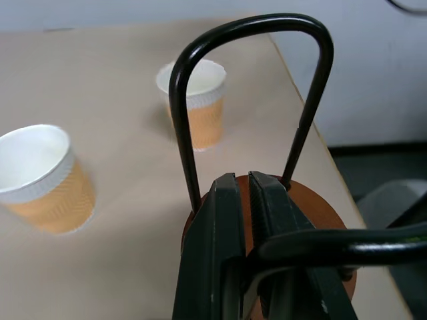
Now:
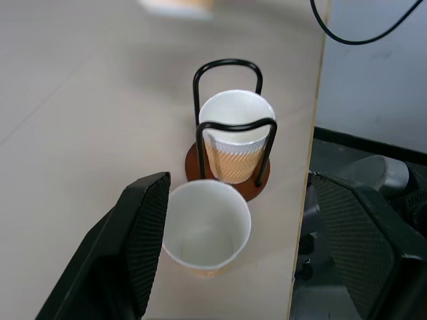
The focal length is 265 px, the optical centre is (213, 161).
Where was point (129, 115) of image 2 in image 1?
[84, 241]
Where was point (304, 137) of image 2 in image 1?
[336, 191]
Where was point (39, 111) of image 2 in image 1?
out of view
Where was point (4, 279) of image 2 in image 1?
out of view
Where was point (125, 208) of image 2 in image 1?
on the gripper
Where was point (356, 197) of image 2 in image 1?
on the gripper
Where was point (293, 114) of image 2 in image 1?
[305, 164]
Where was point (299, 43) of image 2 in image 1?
[264, 79]
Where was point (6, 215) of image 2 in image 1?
out of view
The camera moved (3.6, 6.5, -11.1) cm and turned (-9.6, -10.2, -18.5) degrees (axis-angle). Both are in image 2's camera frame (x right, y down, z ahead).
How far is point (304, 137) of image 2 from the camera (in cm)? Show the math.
Same point in image 1: (336, 191)
Lens distortion: small
Without the rotation = (336, 191) rotated by (9.6, 10.2, 18.5) degrees = (385, 196)
Shift in x = 385 - 304 = 81 px
Pixels from centre = 385 - 213 = 172 px
Depth = (focal length * move right - pixels from centre * move ahead) / shift = (265 * 3.6 - 172 * (-11.1)) / 81 = (954 - (-1909.2)) / 81 = 2863.2 / 81 = 35.3 cm
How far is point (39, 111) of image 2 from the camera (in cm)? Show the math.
Same point in image 1: out of view, so can't triangulate
Depth by eye ~ 39.0 cm
